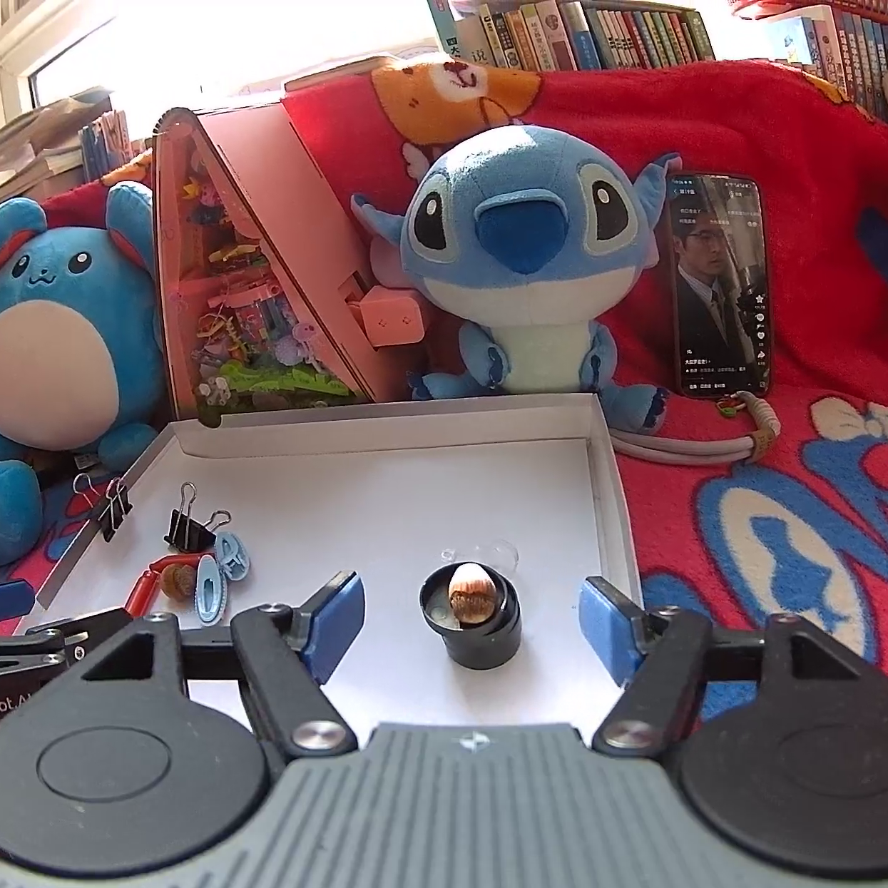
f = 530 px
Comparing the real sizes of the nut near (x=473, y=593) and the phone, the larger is the phone.
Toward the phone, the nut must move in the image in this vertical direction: up.
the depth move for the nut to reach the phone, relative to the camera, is farther
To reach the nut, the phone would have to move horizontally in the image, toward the left.
